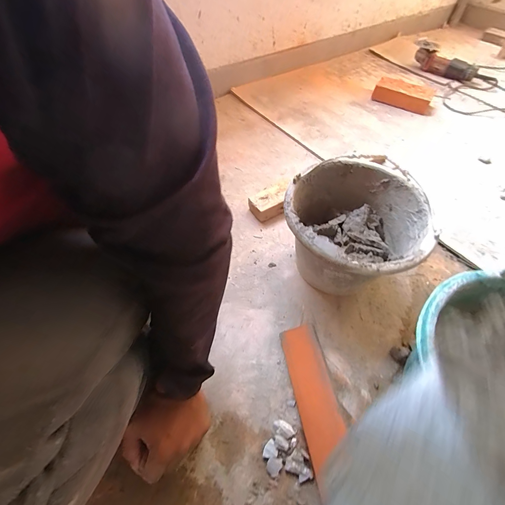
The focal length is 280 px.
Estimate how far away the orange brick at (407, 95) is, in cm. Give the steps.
Edge pixels: (373, 90), (431, 108)
True span: about 21.7 cm
Span in pixels = sqrt((431 - 373)^2 + (108 - 90)^2) = 61 px
Distance from the camera = focal length * true span / span in pixels = 280 * 21.7 / 61 = 99.6 cm
